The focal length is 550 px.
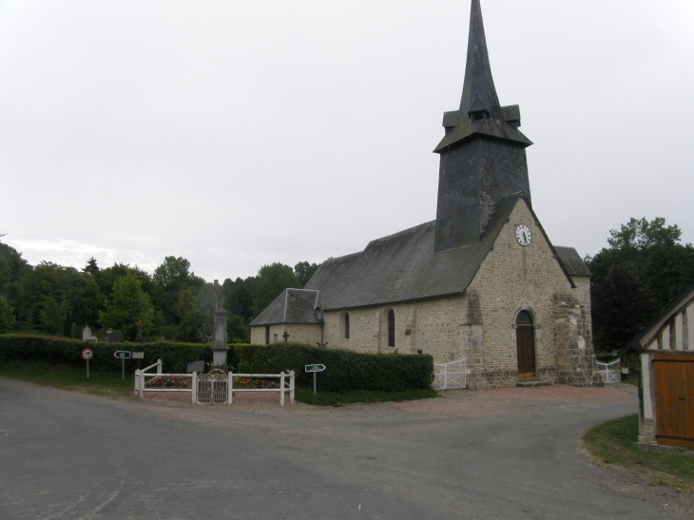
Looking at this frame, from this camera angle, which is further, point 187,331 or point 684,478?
point 187,331

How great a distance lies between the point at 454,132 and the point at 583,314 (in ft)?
32.8

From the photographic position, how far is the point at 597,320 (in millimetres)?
35094

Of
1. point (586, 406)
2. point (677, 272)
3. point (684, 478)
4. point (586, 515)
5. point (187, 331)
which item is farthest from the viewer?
point (187, 331)

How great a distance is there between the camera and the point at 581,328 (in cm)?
2302

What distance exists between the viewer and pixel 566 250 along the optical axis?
34312 mm

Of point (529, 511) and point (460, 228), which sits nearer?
point (529, 511)

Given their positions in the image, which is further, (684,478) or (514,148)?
(514,148)

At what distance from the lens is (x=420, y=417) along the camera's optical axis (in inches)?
549

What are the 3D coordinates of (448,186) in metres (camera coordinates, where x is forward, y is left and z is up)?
(25.70, -4.76, 3.45)

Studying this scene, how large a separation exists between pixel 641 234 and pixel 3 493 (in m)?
60.5

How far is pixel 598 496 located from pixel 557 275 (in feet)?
59.5

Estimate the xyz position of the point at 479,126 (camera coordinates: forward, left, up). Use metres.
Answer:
(24.28, -5.90, 5.92)

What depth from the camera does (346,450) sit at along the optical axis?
926 cm

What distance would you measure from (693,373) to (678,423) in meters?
0.93

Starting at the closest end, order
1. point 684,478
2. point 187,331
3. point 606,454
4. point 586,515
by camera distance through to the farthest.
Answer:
1. point 586,515
2. point 684,478
3. point 606,454
4. point 187,331

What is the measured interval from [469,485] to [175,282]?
6634cm

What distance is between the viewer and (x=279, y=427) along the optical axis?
11.7 meters

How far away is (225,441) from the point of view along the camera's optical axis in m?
9.71

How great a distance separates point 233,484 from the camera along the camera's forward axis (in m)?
6.77

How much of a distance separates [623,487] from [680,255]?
1746 inches

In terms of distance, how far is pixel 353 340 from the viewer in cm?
2883

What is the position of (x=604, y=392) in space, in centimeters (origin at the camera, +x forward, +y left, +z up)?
(2036, -959, -493)
